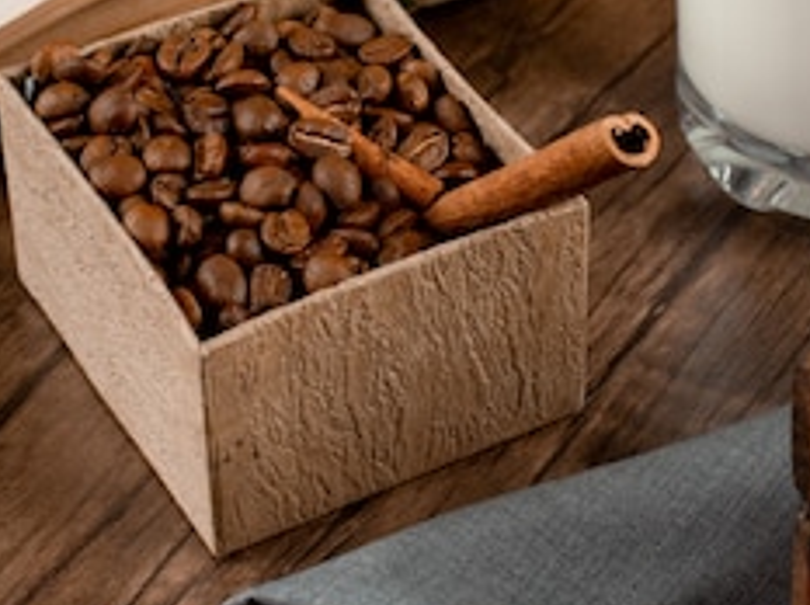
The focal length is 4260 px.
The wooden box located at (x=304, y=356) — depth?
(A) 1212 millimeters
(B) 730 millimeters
B

